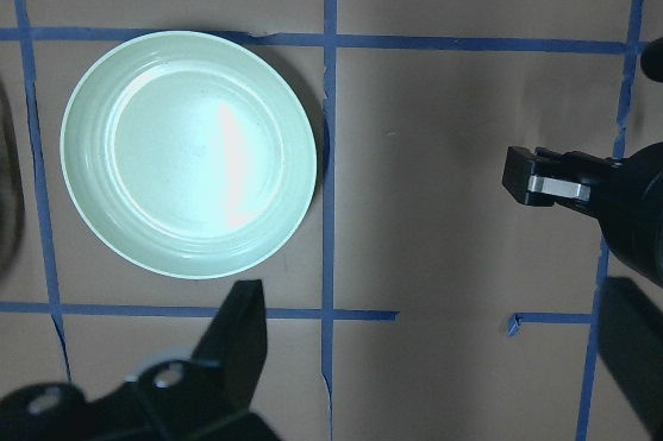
The plate has a width of 19 cm.
In this image, the depth of the plate is roughly 44 cm.
